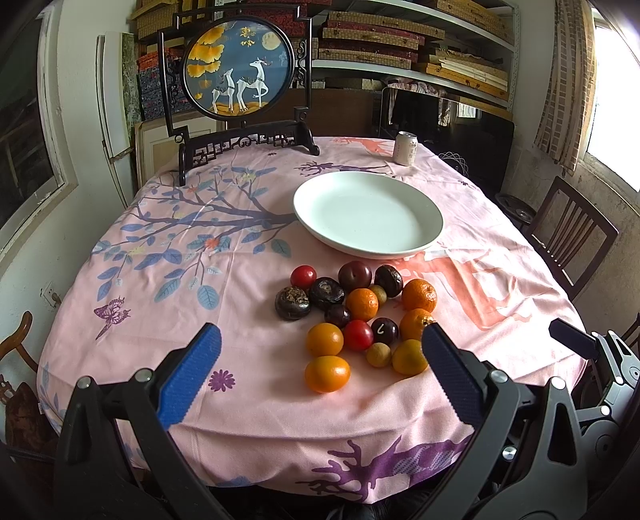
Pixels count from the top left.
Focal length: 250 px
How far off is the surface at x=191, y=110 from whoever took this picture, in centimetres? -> 109.8 centimetres
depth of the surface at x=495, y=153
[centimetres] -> 123.1 centimetres
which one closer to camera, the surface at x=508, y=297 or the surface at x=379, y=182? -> The surface at x=508, y=297
